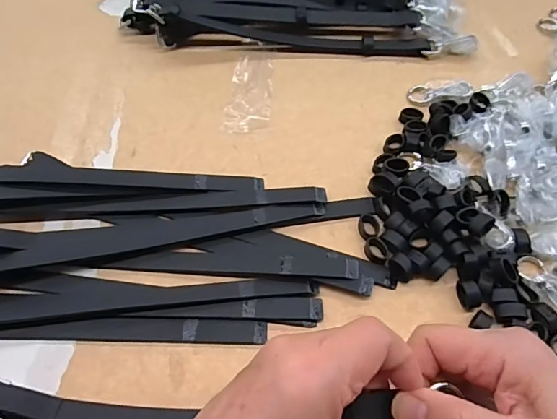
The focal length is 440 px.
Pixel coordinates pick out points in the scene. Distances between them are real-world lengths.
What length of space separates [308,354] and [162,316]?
153 mm

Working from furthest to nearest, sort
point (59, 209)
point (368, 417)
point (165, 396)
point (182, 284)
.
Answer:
point (59, 209)
point (182, 284)
point (165, 396)
point (368, 417)

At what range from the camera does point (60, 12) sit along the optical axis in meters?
0.496

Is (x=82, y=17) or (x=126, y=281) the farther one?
(x=82, y=17)

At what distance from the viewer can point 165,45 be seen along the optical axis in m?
0.448

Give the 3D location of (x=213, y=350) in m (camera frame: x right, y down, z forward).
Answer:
(-0.045, 0.096, 0.302)

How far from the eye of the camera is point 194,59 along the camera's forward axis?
442 mm

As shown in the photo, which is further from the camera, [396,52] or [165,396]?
[396,52]

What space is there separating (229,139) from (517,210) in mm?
243

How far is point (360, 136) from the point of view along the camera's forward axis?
0.396 m

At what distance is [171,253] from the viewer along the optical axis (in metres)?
0.339

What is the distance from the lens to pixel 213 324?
307 mm

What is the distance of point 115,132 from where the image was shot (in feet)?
1.307

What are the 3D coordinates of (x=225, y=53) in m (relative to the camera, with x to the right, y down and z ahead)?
(-0.055, -0.161, 0.445)

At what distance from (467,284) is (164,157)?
262 millimetres

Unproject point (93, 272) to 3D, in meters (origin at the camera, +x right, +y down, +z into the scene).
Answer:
(-0.139, 0.047, 0.329)

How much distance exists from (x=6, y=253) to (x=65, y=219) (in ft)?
0.161

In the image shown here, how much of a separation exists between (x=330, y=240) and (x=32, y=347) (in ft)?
0.742

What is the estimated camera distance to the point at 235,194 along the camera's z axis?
36.0 centimetres

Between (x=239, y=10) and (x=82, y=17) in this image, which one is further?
(x=82, y=17)

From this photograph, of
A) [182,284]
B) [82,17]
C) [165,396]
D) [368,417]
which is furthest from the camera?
[82,17]

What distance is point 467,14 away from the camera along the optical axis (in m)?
0.480

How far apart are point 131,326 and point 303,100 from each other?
250mm
